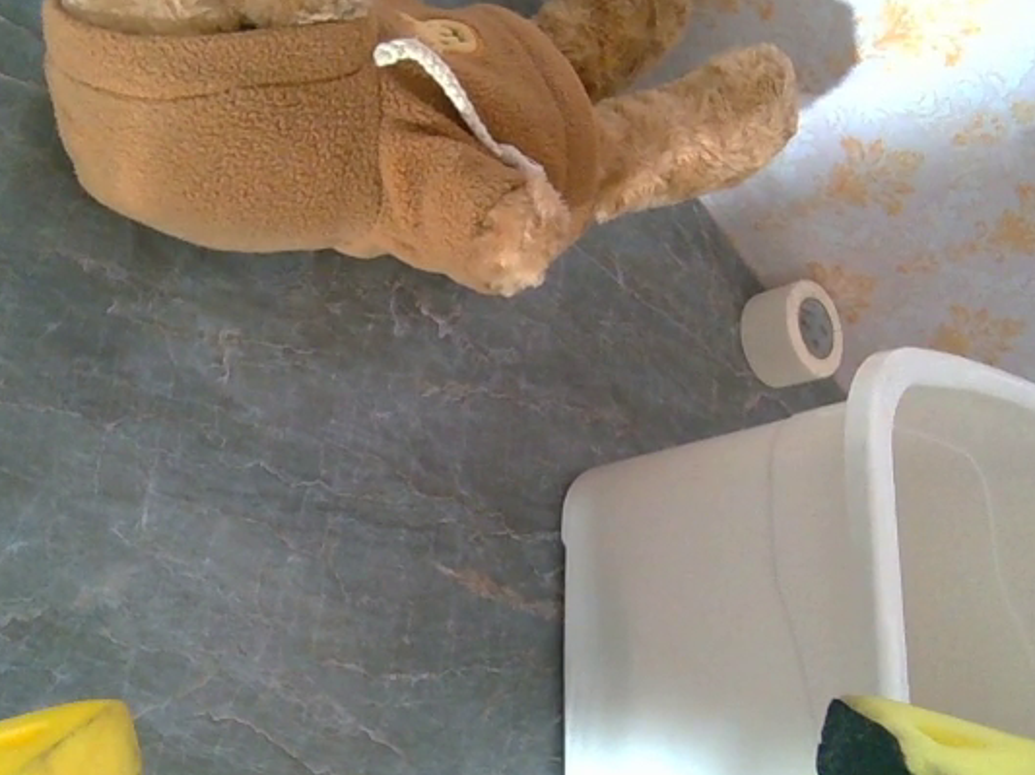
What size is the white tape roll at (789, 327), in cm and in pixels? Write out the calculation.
Real size ≈ 6.4 cm
Edge pixels: (780, 288), (803, 382)
Size in pixels = sqrt((803 - 780)^2 + (382 - 288)^2) = 97 px
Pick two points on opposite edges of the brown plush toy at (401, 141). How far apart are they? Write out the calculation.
Real size ≈ 29.8 cm
Edge pixels: (63, 141), (787, 141)
Size in pixels = 787 - 63 = 724 px
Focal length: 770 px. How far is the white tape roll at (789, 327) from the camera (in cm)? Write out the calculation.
Depth = focal length * real size / size in pixels = 770 * 6.4 / 97 = 50.8 cm
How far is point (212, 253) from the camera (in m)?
0.311
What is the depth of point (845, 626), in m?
0.252
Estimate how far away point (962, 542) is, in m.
0.413
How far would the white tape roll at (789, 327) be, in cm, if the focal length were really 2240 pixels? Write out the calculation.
Depth = focal length * real size / size in pixels = 2240 * 6.4 / 97 = 147.8 cm
